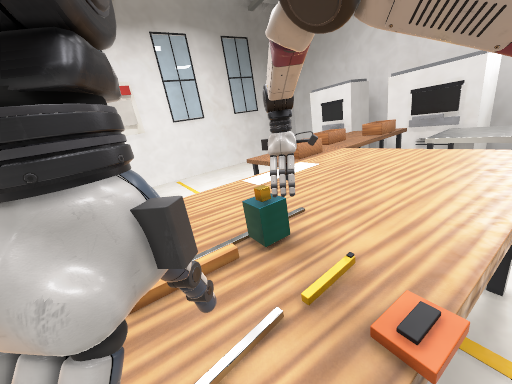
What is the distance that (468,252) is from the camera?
50.8 cm

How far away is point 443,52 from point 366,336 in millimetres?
6029

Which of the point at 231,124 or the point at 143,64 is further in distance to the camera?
the point at 231,124

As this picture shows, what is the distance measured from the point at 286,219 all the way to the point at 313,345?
34.9cm

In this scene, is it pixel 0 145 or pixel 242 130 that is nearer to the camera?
pixel 0 145

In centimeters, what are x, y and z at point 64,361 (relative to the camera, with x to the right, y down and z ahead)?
(-7.1, 6.3, 8.0)

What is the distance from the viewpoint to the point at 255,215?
0.63 meters

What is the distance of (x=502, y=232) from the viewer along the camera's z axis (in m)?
0.56

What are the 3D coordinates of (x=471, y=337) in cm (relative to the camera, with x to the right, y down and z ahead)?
(111.0, 75.0, 110.8)

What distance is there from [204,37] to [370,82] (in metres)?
4.58

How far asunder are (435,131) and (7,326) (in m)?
4.91

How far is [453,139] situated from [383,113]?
10.074 ft

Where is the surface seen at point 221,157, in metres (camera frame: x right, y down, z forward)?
(-1.085, -1.085, 6.759)

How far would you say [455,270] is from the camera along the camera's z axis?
1.522ft

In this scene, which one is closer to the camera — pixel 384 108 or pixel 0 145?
pixel 0 145

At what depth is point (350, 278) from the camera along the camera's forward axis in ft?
1.61

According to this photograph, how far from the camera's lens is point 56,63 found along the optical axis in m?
0.07

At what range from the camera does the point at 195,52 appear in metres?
5.82

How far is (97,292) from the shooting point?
0.254 feet

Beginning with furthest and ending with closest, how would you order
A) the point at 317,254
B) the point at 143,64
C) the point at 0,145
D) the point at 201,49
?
1. the point at 201,49
2. the point at 143,64
3. the point at 317,254
4. the point at 0,145

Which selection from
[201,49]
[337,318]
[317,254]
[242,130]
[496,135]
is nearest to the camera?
[337,318]

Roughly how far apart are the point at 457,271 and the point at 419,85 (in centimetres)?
445.2

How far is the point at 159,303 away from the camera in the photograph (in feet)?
1.68
